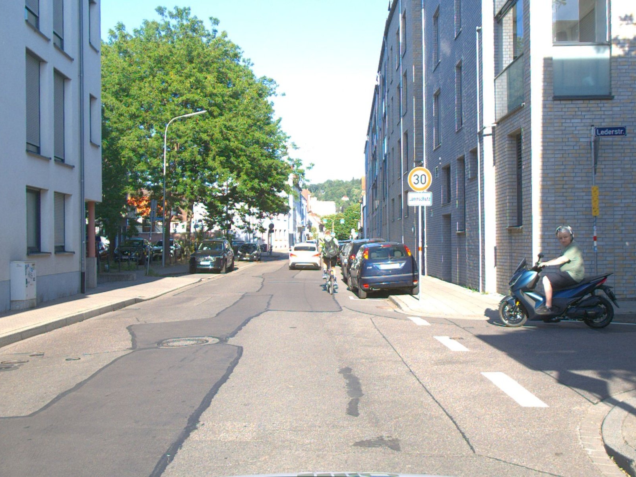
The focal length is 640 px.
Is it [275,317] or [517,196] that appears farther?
[517,196]

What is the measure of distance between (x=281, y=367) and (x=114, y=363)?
2006 millimetres

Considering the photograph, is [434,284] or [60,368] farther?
[434,284]

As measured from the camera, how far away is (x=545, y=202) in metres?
14.3

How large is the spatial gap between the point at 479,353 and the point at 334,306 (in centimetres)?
676

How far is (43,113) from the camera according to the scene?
16404 mm

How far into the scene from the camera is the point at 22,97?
1479cm

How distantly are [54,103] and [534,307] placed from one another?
42.4 feet

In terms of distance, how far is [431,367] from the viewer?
7.43 metres

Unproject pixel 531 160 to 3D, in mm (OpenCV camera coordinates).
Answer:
(4790, -1672, 14427)

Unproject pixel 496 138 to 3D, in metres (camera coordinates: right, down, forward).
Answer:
(4.80, -2.56, 17.26)

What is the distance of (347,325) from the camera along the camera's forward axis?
36.8 ft

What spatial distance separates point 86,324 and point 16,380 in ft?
16.8

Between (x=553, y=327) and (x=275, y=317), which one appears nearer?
(x=553, y=327)

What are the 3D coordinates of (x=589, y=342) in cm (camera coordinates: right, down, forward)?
(388, 141, 919)

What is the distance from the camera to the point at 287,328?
1088 centimetres

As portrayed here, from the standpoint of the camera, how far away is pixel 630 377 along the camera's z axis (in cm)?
689

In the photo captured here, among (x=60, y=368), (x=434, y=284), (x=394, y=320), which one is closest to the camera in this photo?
(x=60, y=368)

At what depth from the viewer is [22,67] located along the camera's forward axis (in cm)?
1481

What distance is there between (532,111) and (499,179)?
289 cm

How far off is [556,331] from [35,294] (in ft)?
36.9

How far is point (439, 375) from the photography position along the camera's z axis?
703 cm

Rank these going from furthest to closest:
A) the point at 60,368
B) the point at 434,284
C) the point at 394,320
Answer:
the point at 434,284 → the point at 394,320 → the point at 60,368
